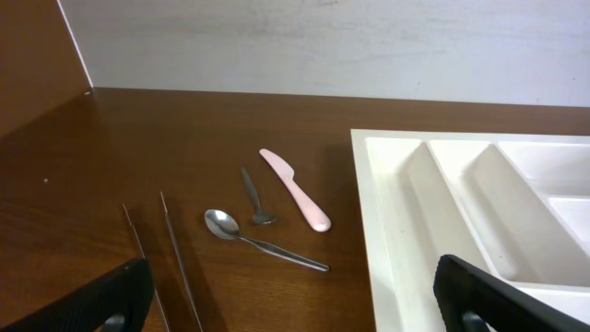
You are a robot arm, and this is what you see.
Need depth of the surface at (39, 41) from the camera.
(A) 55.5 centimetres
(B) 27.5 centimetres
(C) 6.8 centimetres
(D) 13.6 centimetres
(A) 55.5 centimetres

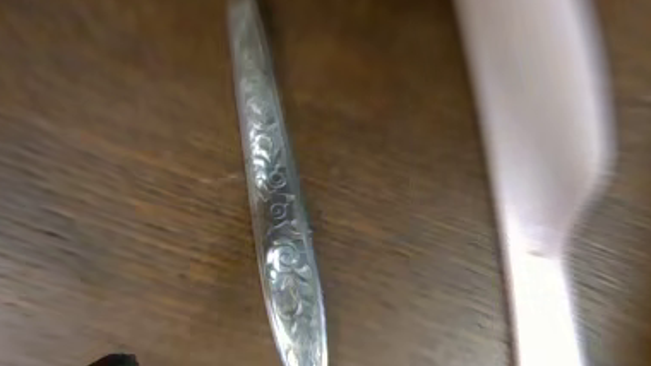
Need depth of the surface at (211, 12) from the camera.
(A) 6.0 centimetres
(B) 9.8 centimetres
(B) 9.8 centimetres

